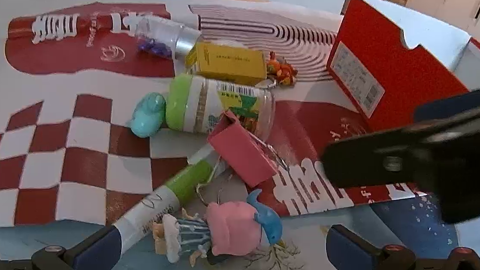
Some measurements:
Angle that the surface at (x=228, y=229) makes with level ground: 17 degrees
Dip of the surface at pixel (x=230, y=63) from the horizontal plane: 35 degrees
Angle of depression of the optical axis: 41 degrees
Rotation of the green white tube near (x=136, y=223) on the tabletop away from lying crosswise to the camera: 53 degrees
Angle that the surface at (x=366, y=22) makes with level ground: 89 degrees
